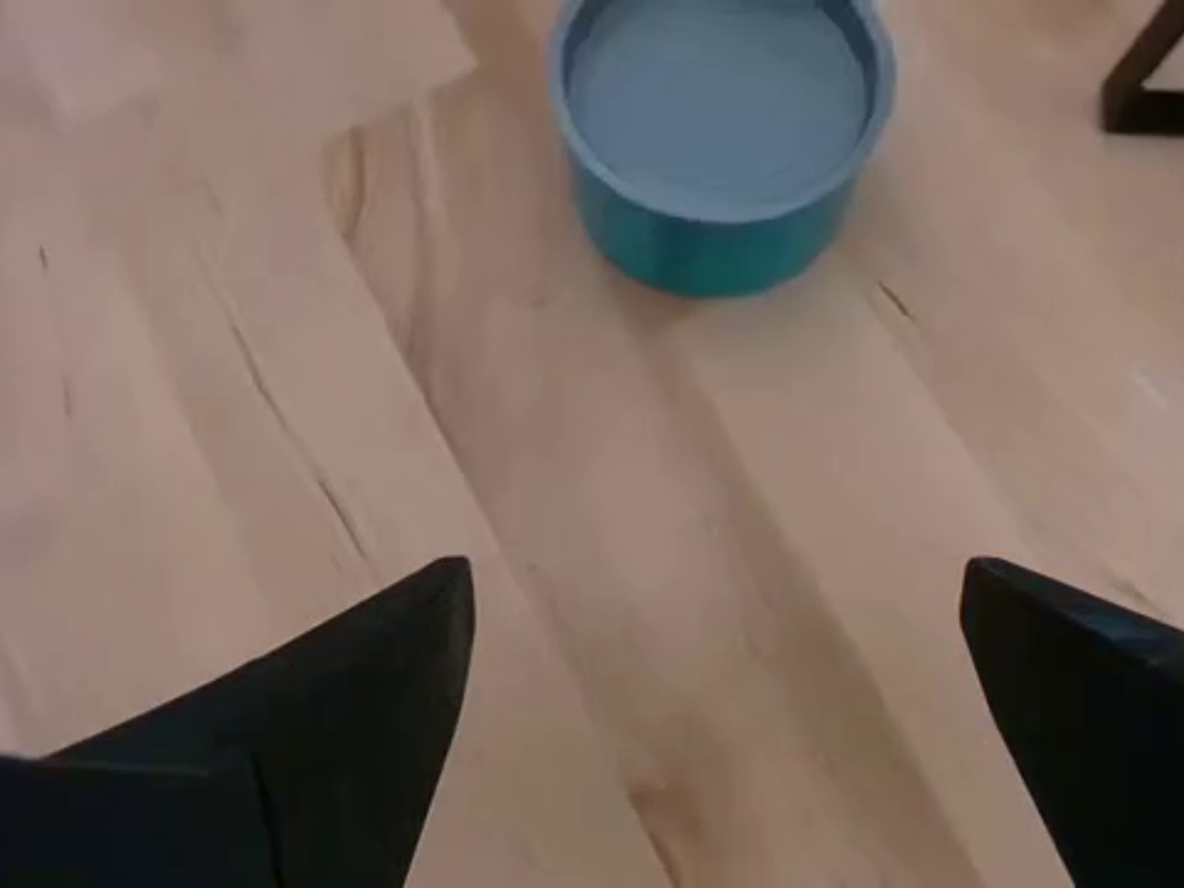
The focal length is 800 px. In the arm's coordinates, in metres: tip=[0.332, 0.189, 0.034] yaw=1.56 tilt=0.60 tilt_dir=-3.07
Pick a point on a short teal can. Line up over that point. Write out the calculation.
Short teal can: at (719, 94)
Where the gripper would land: (723, 604)
Gap right in the picture ≈ 0.000 m
Gap up in the picture ≈ 0.096 m
Picture right, in the arm's axes = (cos(yaw), sin(yaw)) = (cos(1.56), sin(1.56)) = (0.011, 1.000)
Picture up, in the arm's axes = (-sin(yaw), cos(yaw)) = (-1.000, 0.011)
Move = gap right · picture right + gap up · picture up = 0.000 · (0.011, 1.000) + 0.096 · (-1.000, 0.011) = (-0.096, 0.001) m
Target = tip + move = (0.332, 0.189) + (-0.096, 0.001) = (0.236, 0.190) m
Length of the move = √((-0.096)² + 0.001²) = 0.096 m
Lined up already (within 0.02 m)? 0.096 ≥ 0.02, so no
